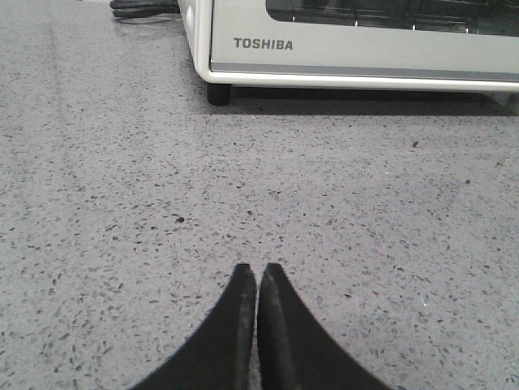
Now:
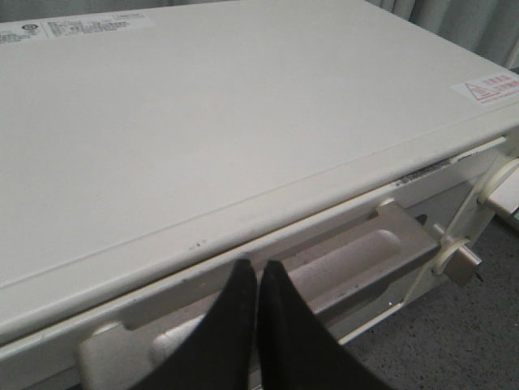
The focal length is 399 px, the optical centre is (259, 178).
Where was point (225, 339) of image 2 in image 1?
on the gripper
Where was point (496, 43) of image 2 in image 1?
out of view
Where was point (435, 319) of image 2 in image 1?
out of view
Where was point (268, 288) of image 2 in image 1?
on the gripper
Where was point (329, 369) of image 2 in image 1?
on the gripper
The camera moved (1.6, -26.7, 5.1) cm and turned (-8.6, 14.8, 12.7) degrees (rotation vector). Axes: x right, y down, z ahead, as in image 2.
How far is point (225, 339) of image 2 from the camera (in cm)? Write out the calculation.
Match in image 1: it moves with the camera, so can't triangulate
Depth ~ 7.5 cm
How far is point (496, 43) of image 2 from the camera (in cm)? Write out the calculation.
Match in image 1: out of view, so can't triangulate
Depth ~ 74.3 cm
